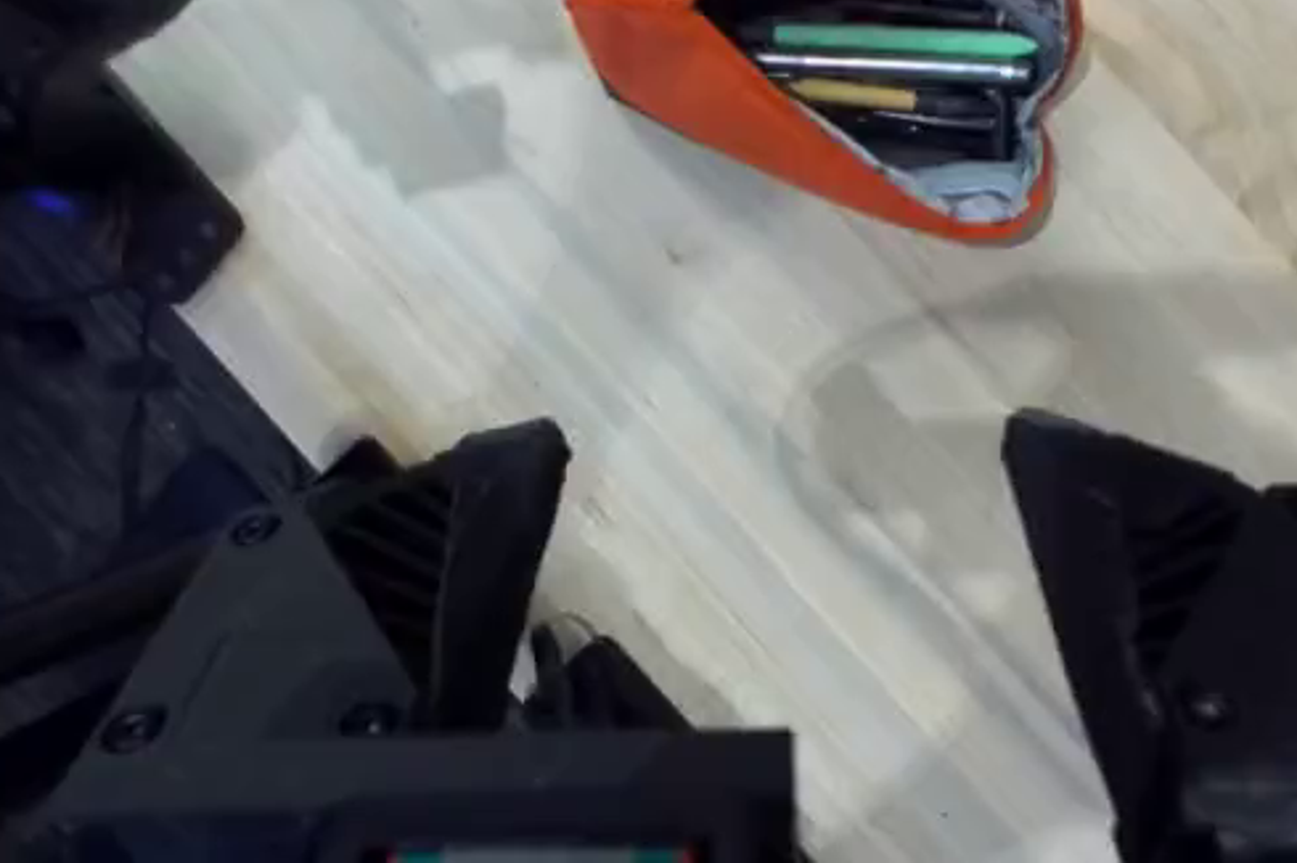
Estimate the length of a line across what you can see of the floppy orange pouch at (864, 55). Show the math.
True span: about 21.5 cm
Opposite edges: (567, 1), (1056, 91)
Span in the image = sqrt((1056 - 567)^2 + (91 - 1)^2) = 497 px
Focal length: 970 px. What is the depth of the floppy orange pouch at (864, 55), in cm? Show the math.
Distance = focal length * true span / span in the image = 970 * 21.5 / 497 = 42.0 cm
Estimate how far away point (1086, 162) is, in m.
0.45
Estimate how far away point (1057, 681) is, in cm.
48.5
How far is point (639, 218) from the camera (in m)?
0.49
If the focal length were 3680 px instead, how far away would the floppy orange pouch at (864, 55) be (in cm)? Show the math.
Distance = focal length * true span / span in the image = 3680 * 21.5 / 497 = 159.2 cm
